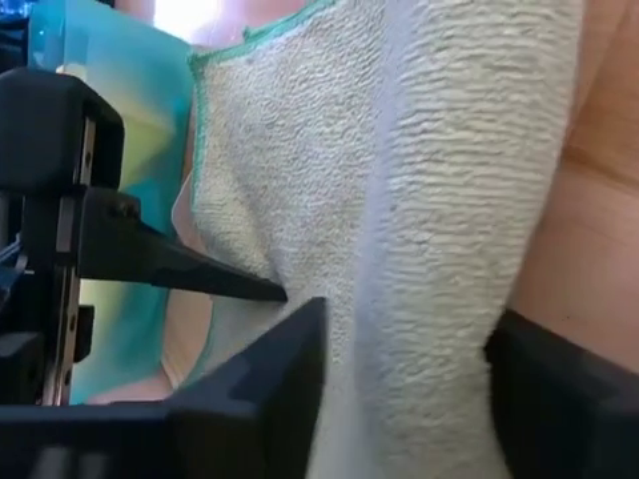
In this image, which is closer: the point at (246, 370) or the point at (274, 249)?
Closer: the point at (246, 370)
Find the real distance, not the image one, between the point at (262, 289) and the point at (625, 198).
I get 122 mm.
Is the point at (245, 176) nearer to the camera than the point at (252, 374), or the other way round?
Going with the point at (252, 374).
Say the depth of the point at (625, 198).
The camera is 75 mm from the point at (625, 198).
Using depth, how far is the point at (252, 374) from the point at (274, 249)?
Just about 102 mm.
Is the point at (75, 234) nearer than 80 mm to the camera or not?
no
